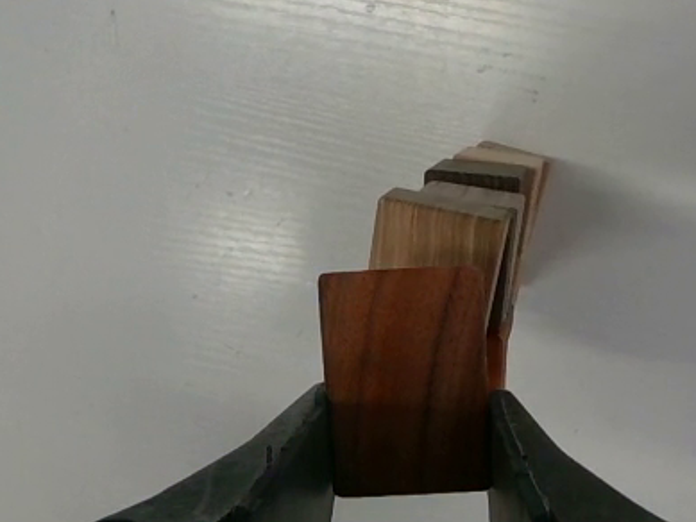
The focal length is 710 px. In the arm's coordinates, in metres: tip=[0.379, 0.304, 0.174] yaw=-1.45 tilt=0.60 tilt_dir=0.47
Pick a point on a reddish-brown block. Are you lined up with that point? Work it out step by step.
Reddish-brown block: at (408, 379)
Going straight down, the gripper lands at: (413, 403)
Error right in the image ≈ 0.004 m
Error up in the image ≈ 0.013 m
Image right, in the arm's axes = (cos(yaw), sin(yaw)) = (cos(-1.45), sin(-1.45)) = (0.121, -0.993)
Image up, in the arm's axes = (-sin(yaw), cos(yaw)) = (0.993, 0.121)
Move = error right × image right + error up × image up = 0.004 × (0.121, -0.993) + 0.013 × (0.993, 0.121) = (0.013, -0.002) m
New position = tip + move = (0.379, 0.304) + (0.013, -0.002) = (0.392, 0.302) m
Distance to move = √(0.013² + (-0.002)²) = 0.013 m
Lined up (within 0.02 m)? 0.013 < 0.02, so yes
